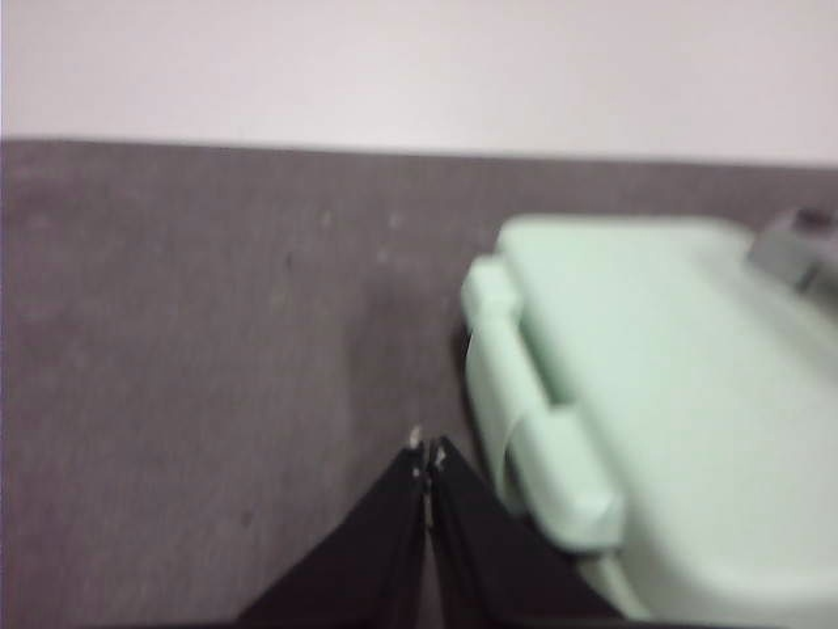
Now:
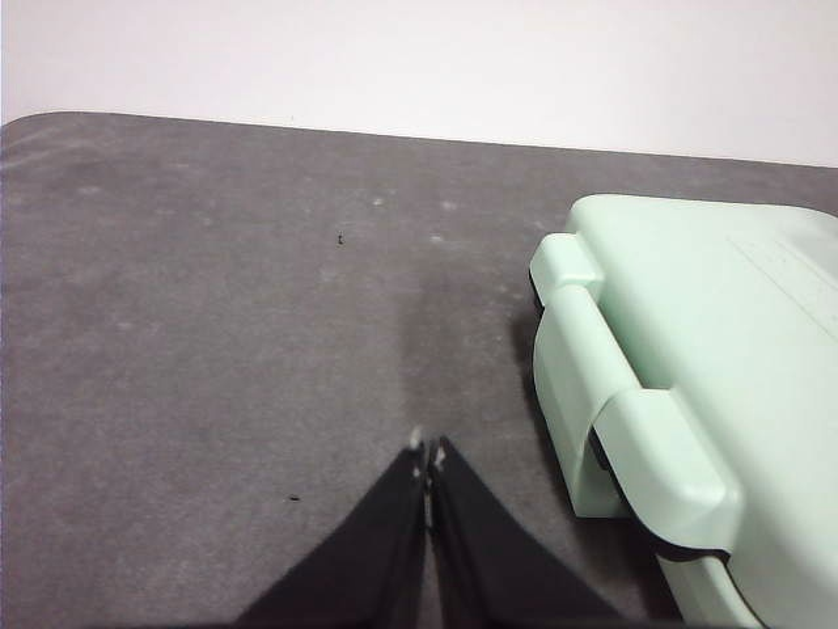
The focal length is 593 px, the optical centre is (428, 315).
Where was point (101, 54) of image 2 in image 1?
[46, 82]
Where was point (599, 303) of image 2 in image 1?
[519, 325]
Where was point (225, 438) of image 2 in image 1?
[181, 465]
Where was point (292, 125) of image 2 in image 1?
[241, 143]
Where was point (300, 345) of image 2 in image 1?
[251, 370]
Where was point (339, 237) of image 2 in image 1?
[288, 259]
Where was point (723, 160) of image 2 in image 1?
[657, 163]
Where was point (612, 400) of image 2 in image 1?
[522, 419]
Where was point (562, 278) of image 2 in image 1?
[486, 304]
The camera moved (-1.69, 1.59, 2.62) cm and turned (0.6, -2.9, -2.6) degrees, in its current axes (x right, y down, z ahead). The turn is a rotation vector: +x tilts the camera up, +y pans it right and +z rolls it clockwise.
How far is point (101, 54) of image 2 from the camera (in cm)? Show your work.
In image 1: (46, 82)
Lens distortion: small
Corrected for the turn = (46, 82) rotated by (-0.6, 2.9, 2.6) degrees = (99, 80)
Parallax in y = 80 - 54 = 26 px
Pixels from centre = 80 - 315 = -235 px
Depth = (focal length × move down - pixels from centre × move ahead) / parallax = (593 × 1.59 - (-235) × 2.62) / 26 = (942.87 - (-615.7)) / 26 = 1558.57 / 26 = 59.9 cm
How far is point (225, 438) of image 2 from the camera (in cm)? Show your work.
In image 1: (181, 465)
Lens distortion: small
Corrected for the turn = (181, 465) rotated by (-0.6, 2.9, 2.6) degrees = (208, 458)
Parallax in y = 458 - 438 = 20 px
Pixels from centre = 458 - 315 = 143 px
Depth = (focal length × move down - pixels from centre × move ahead) / parallax = (593 × 1.59 - 143 × 2.62) / 20 = (942.87 - 374.66) / 20 = 568.21 / 20 = 28.4 cm
